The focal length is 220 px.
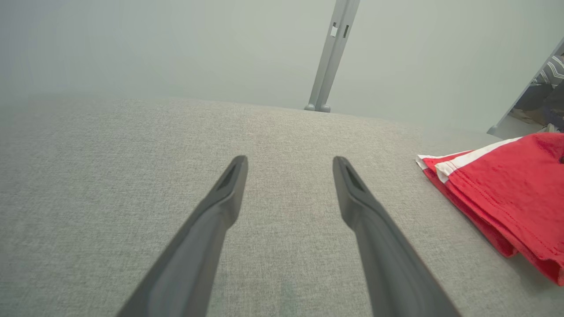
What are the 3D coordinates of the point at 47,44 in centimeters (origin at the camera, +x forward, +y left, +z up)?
(50.5, 59.5, 27.3)

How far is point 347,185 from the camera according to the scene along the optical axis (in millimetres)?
86

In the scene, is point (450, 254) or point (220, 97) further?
point (220, 97)

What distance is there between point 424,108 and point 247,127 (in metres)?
0.863

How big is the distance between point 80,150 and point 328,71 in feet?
2.181

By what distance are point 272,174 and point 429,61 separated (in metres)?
0.819

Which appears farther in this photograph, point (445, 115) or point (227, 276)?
point (445, 115)

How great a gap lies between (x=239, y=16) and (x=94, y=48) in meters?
0.388

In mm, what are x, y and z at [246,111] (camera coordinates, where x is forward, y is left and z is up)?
(363, 59, 69)

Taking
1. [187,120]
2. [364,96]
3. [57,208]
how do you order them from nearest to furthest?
[57,208] < [187,120] < [364,96]

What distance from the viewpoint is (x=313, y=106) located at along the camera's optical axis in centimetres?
76.8

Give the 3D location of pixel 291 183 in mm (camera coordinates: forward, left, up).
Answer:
(230, -11, -34)

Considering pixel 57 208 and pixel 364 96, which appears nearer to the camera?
pixel 57 208

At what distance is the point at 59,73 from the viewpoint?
55.0 cm

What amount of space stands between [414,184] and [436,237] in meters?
0.074

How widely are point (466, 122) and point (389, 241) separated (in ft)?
4.072

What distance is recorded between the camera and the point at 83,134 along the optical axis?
239 millimetres

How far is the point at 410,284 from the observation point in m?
0.054

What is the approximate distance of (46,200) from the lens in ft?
0.546

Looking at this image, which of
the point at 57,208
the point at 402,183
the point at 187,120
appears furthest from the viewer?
the point at 187,120

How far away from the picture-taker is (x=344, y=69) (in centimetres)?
71.5

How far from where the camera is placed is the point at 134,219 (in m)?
0.169

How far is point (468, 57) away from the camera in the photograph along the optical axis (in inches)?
30.09
